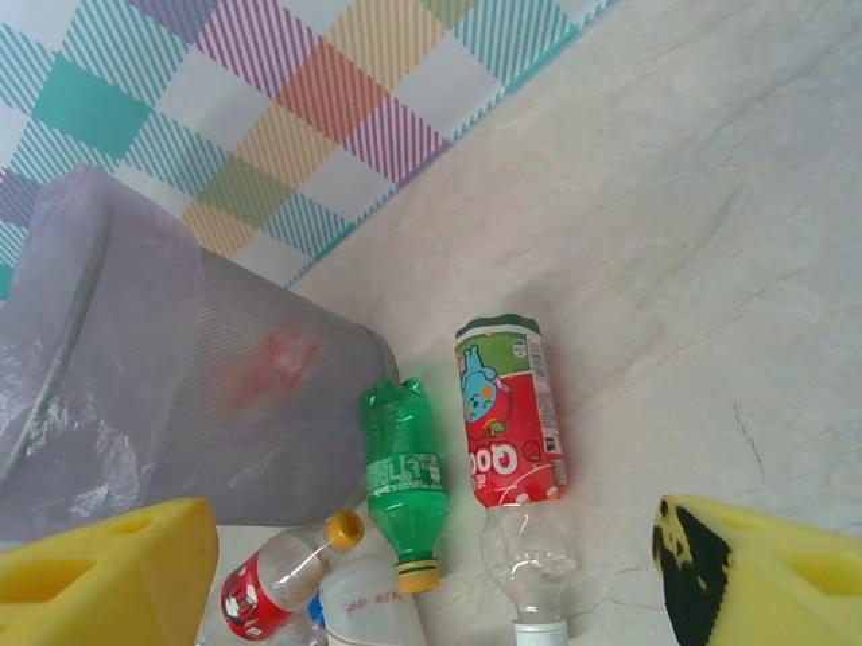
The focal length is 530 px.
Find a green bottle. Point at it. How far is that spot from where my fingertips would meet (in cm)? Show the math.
Where the fingertips would meet: pixel (433, 524), depth ≈ 9.3 cm
Green bottle: pixel (408, 504), depth ≈ 38.6 cm
Forward = object depth − fingertip depth = 38.6 − 9.3 = 29.3 cm
Right of the fingertips ≈ -1.3 cm
Down from the fingertips ≈ 9.6 cm
Distance = √(forward² + right² + down²) = √(29.3² + (-1.3)² + 9.6²) = 30.9 cm
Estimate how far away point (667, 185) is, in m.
0.375
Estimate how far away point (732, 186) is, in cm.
34.1
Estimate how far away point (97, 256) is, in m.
0.324
